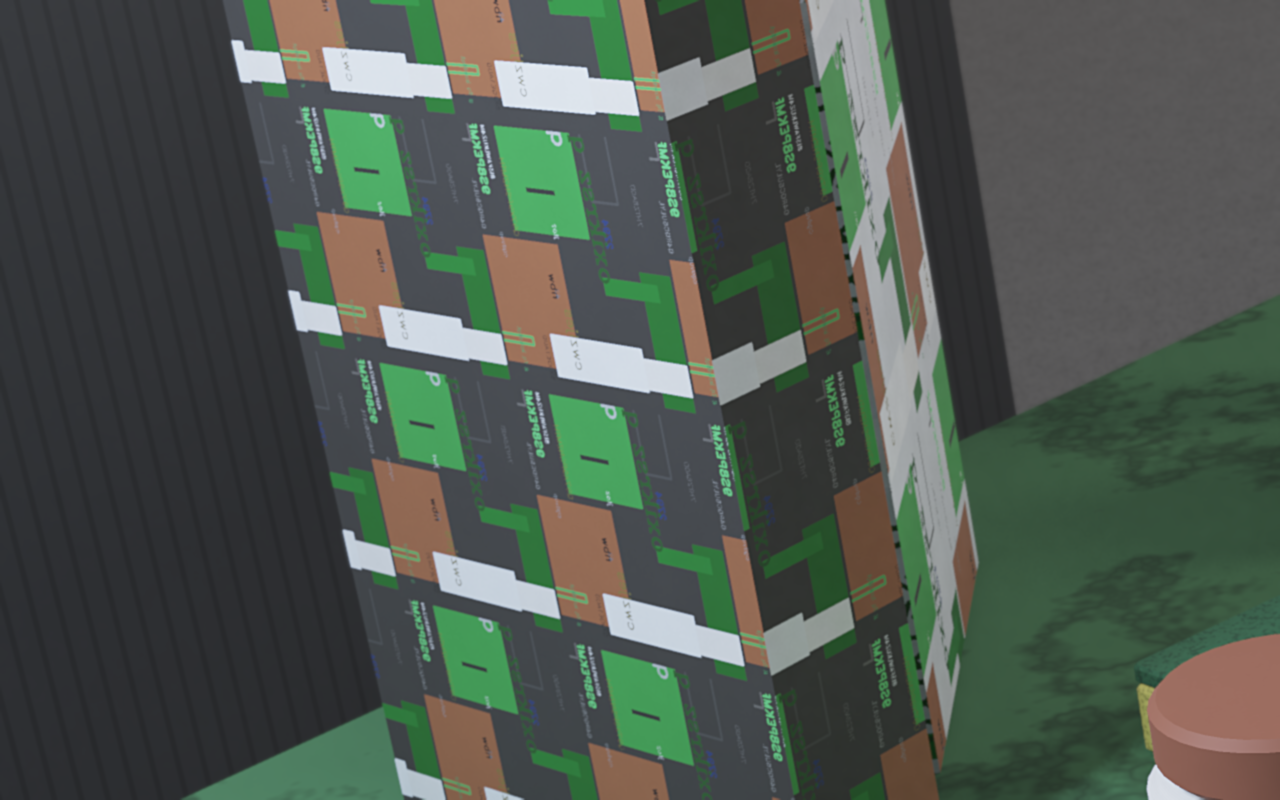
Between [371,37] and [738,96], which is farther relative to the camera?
[371,37]

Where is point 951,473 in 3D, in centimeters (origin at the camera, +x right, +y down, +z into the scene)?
(10.1, 2.4, 115.8)

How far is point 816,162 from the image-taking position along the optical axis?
92.6 cm

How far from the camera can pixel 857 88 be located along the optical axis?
3.455 ft

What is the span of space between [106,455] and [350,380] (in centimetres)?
32.6

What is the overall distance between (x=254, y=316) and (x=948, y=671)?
1.275ft

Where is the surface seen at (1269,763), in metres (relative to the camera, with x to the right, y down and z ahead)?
(0.126, 0.073, 0.714)

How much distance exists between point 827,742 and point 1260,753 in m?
0.252

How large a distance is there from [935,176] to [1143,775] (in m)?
0.587

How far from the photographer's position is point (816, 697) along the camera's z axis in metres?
0.949

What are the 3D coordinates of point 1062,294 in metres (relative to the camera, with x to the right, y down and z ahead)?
(0.464, -0.116, 3.910)

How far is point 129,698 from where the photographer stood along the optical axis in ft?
4.476

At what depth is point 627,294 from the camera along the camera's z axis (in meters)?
0.926

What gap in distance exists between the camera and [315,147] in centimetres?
101.1

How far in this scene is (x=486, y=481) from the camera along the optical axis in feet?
3.298

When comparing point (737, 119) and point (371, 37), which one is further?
point (371, 37)

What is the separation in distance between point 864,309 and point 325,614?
1.496ft

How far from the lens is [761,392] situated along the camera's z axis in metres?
0.923

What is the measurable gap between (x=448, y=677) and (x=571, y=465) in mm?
113

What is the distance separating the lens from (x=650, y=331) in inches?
36.40

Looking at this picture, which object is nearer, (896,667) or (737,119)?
(737,119)
